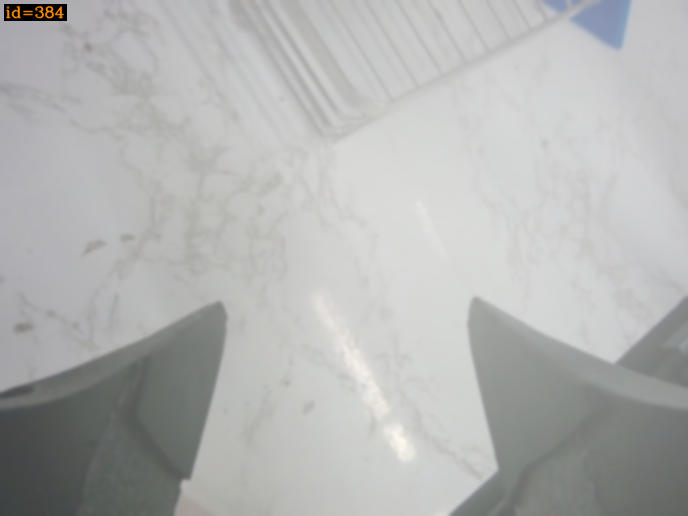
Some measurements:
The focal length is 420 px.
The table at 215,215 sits 303 mm from the camera.
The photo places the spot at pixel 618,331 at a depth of 427 mm.
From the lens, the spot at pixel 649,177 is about 473 mm away.
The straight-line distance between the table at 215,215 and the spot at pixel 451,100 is 240 mm.
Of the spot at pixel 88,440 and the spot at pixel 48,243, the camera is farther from the spot at pixel 48,243.
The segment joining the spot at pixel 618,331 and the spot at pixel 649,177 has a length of 184 mm.
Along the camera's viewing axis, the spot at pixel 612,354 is 420 mm out.
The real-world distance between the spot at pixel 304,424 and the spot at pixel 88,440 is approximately 252 mm.
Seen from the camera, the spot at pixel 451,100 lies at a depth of 390 mm.
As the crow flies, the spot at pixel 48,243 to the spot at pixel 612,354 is 492 mm.
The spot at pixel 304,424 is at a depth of 307 mm.
